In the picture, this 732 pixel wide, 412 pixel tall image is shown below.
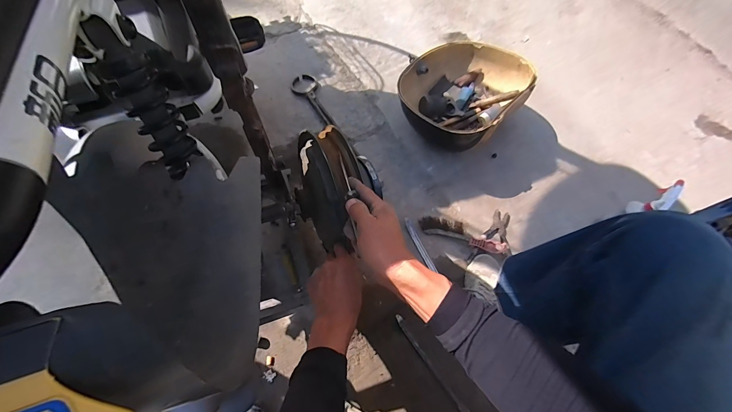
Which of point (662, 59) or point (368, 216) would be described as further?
point (662, 59)

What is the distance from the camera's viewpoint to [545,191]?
95.4 cm

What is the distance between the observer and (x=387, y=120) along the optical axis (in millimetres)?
1021

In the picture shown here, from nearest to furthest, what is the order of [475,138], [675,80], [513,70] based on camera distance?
[475,138] → [513,70] → [675,80]

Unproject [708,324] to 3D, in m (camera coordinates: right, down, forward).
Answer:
(0.384, 0.133, 0.353)

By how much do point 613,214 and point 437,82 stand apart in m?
0.657

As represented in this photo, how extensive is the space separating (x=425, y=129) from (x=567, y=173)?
47.2 centimetres

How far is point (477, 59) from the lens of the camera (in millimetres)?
1030

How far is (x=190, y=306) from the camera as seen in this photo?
0.273 m

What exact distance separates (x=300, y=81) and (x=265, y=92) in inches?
4.84

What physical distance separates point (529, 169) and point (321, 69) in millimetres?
767

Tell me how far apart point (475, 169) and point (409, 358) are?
0.571 meters

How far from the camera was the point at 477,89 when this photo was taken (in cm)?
106.2

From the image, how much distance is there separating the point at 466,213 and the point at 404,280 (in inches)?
23.34

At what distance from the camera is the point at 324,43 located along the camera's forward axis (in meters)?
1.139

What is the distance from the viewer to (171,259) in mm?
286

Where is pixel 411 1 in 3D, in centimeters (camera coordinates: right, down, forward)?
(18.5, -83.4, 128.7)

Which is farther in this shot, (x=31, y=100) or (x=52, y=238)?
(x=52, y=238)

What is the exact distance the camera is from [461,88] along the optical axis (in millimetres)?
1047

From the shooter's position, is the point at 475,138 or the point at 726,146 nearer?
the point at 475,138

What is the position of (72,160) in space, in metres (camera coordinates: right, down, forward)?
(-0.294, -0.046, 0.316)

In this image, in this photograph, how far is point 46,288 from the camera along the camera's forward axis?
10.13 inches

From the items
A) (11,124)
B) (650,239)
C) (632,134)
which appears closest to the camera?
(11,124)
